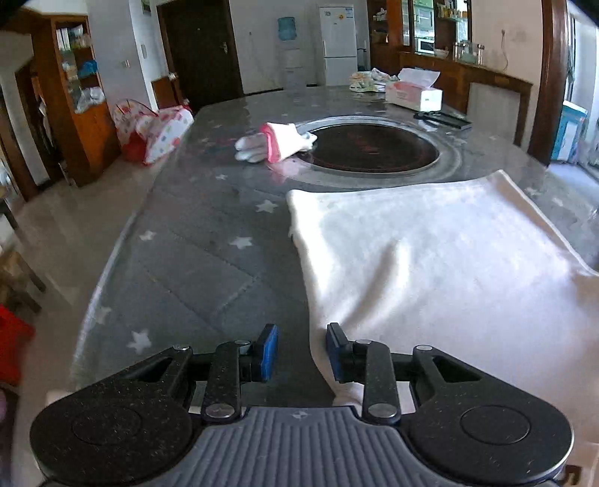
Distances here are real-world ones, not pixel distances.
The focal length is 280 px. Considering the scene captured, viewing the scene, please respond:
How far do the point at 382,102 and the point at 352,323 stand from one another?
2.174 ft

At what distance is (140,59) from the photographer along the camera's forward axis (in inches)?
88.24

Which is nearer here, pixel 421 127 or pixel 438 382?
pixel 438 382

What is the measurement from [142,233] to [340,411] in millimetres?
309

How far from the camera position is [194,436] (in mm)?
50

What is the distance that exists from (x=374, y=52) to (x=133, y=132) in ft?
11.627

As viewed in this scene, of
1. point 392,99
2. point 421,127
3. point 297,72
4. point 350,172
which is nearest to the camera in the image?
point 350,172

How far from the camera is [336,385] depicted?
0.492 ft

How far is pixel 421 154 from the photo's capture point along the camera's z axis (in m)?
0.372

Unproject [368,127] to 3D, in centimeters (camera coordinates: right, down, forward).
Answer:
(12.6, -25.3, 46.6)

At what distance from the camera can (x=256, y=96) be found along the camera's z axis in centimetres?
79.2

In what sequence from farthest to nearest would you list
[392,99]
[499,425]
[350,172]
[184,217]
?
[392,99] → [350,172] → [184,217] → [499,425]

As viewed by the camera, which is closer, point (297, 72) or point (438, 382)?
point (438, 382)

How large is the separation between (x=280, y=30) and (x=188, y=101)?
5.755 feet

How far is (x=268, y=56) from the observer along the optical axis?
10.705ft

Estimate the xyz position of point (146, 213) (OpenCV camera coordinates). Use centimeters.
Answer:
(-20.3, -6.5, 32.0)

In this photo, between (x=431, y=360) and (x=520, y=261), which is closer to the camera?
(x=431, y=360)

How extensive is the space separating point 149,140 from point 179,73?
1862mm

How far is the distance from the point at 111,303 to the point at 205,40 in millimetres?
4495

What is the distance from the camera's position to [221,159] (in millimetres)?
411

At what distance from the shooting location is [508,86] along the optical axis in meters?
1.202

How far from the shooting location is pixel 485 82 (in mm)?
1195

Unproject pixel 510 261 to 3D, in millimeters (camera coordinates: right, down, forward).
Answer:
(187, -2, 198)
